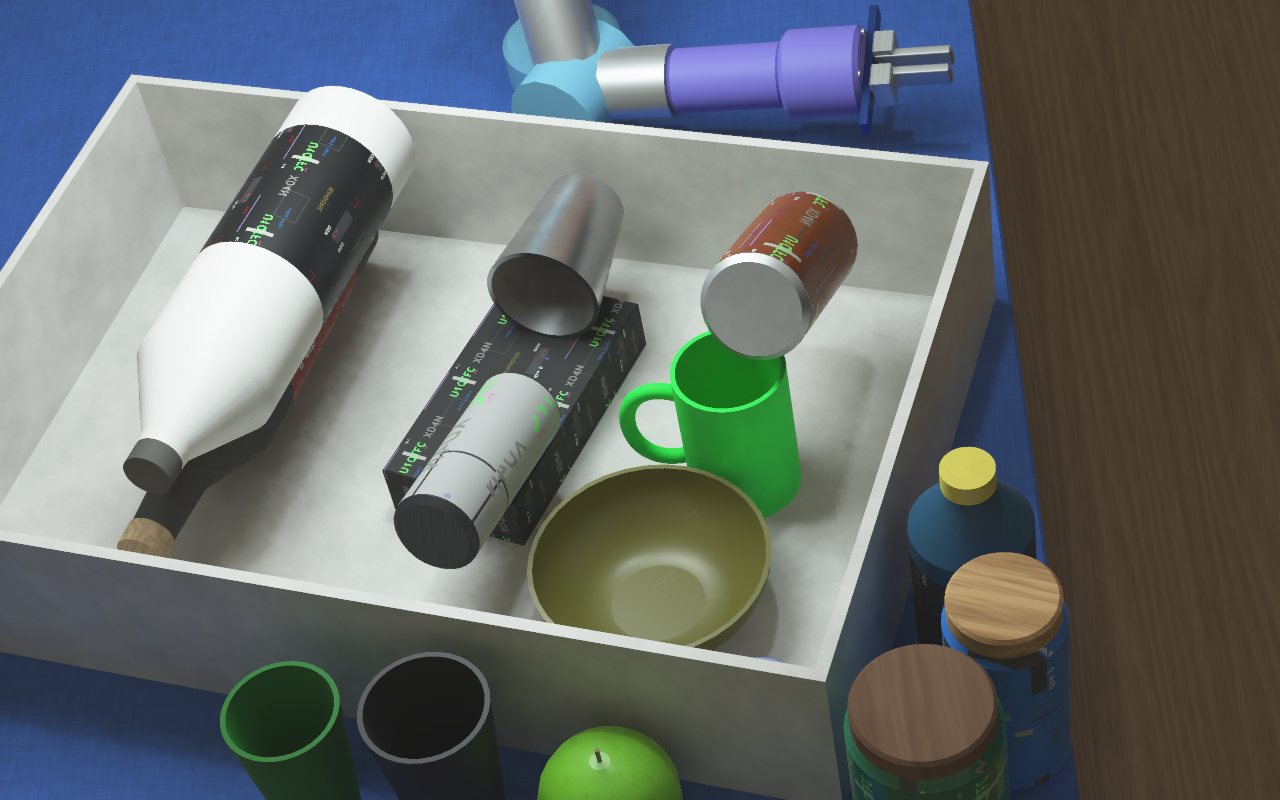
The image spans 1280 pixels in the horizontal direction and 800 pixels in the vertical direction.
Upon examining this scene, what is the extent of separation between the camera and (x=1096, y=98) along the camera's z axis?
293.4cm

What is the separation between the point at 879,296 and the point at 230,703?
1.710 ft

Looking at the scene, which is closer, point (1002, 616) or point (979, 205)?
point (1002, 616)

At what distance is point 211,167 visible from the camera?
67.07 inches

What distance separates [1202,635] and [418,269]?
3.465 ft

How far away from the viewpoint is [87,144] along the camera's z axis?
1.62 metres

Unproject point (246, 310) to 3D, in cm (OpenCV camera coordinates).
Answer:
(-23.3, -5.3, 143.0)

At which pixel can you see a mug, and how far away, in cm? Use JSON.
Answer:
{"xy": [726, 435], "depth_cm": 141.4}

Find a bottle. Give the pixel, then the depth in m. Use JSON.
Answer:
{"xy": [266, 280], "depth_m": 1.448}

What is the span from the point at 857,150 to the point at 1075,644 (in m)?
1.01

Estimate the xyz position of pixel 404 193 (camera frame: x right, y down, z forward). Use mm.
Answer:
(-162, -142, 1661)

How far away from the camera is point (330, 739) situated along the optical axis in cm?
129.8

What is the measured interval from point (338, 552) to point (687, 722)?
0.30 m

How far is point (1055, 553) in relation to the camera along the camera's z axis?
247.4cm

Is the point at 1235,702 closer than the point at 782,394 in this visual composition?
No

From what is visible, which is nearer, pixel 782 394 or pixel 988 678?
pixel 988 678

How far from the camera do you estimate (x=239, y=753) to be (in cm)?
129.1

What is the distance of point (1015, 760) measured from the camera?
1.29 m

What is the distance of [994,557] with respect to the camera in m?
1.26
